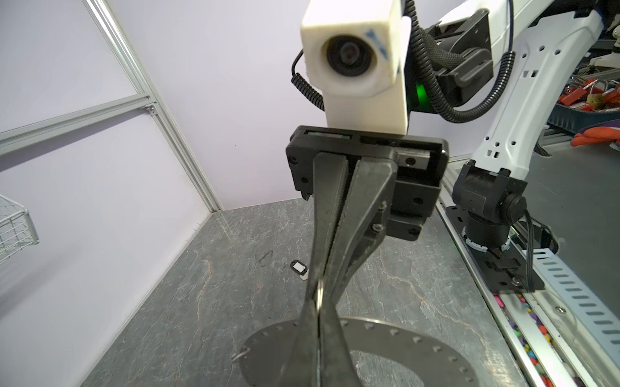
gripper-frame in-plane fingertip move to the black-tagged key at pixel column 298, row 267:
left 0.031 m and down 0.275 m
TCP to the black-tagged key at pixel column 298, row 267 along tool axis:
0.299 m
